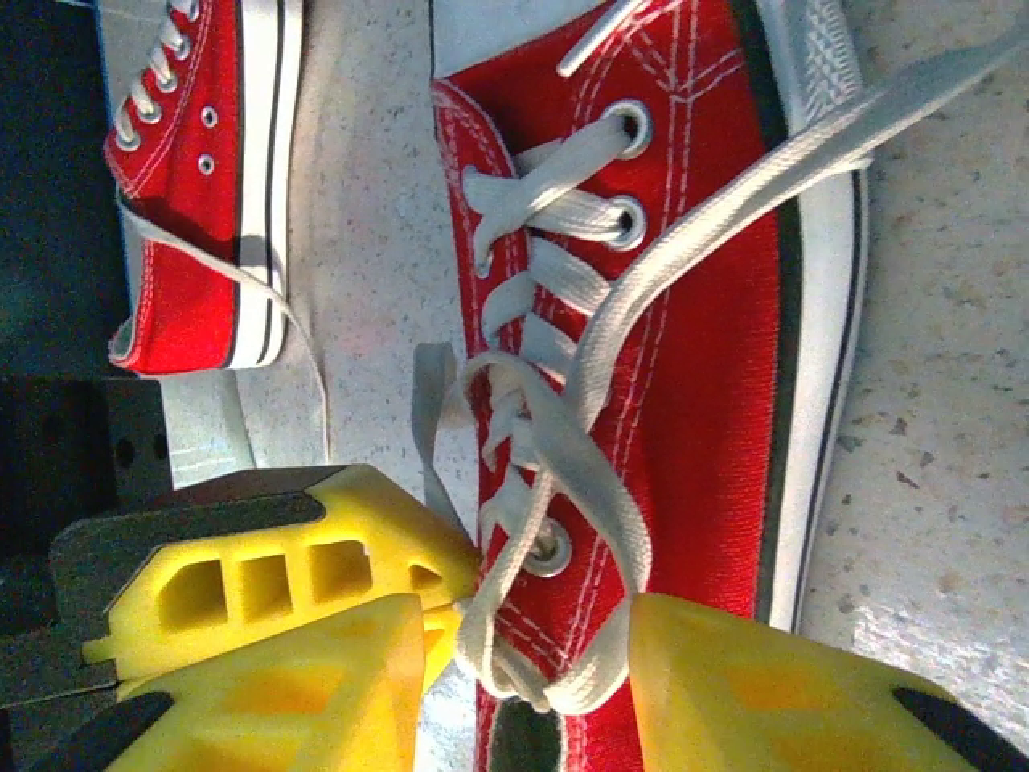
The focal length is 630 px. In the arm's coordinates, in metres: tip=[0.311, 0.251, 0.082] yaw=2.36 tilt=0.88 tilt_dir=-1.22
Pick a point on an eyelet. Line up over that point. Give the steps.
Eyelet: at (631, 111)
Where the gripper would land: (607, 588)
Gap right in the image ≈ -0.005 m, ignoring height (the point only appears right of the landing spot because of the viewpoint)
Gap up in the image ≈ 0.081 m
Image right, in the arm's axes = (cos(yaw), sin(yaw)) = (cos(2.36), sin(2.36)) = (-0.710, 0.704)
Image up, in the arm's axes = (-sin(yaw), cos(yaw)) = (-0.704, -0.710)
Move = gap right × image right + gap up × image up = -0.005 × (-0.710, 0.704) + 0.081 × (-0.704, -0.710) = (-0.053, -0.061) m
Goal = tip + move = (0.311, 0.251) + (-0.053, -0.061) = (0.258, 0.190) m
Length of the move = √((-0.053)² + (-0.061)²) = 0.081 m
Lined up before moving (within 0.02 m)? 0.081 ≥ 0.02, so no
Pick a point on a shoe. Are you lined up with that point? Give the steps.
Shoe: at (198, 140)
Where the gripper would land: (607, 588)
Gap right in the image ≈ -0.230 m
Gap up in the image ≈ 0.121 m
Image right, in the arm's axes = (cos(yaw), sin(yaw)) = (cos(2.36), sin(2.36)) = (-0.710, 0.704)
Image up, in the arm's axes = (-sin(yaw), cos(yaw)) = (-0.704, -0.710)
Move = gap right × image right + gap up × image up = -0.230 × (-0.710, 0.704) + 0.121 × (-0.704, -0.710) = (0.078, -0.248) m
Goal = tip + move = (0.311, 0.251) + (0.078, -0.248) = (0.389, 0.003) m
Length of the move = √(0.078² + (-0.248)²) = 0.260 m
Lined up (within 0.02 m)? 0.260 ≥ 0.02, so no
